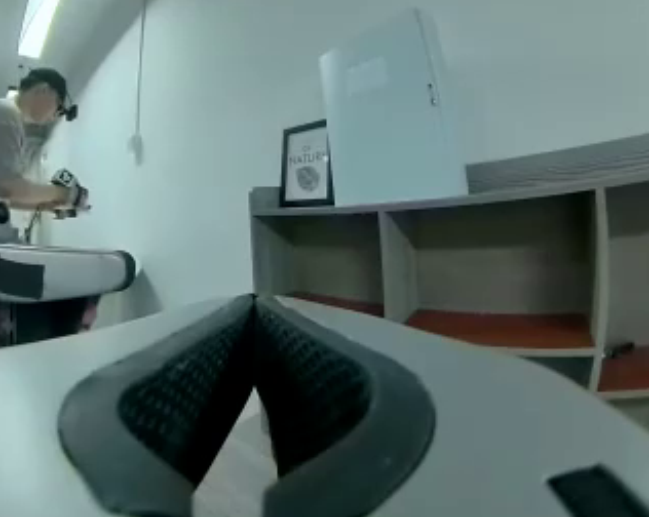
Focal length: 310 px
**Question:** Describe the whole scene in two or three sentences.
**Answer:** A gripper with dark, textured fingers is in the foreground of a room with pale walls. To the right is a grey shelving unit with reddish-brown shelf surfaces, and a black-framed picture and a pale blue-white upright panel or folder stand on top of it. At the left, a person in a dark cap stands by a white surface holding a device.

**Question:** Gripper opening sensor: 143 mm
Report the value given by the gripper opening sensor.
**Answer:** The gripper opening sensor reads 143 mm.

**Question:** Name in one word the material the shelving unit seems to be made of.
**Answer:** Wood

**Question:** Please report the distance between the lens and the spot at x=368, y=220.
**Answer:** 26.5 in.

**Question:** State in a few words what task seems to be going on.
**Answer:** Possibly operating or testing handheld grippers

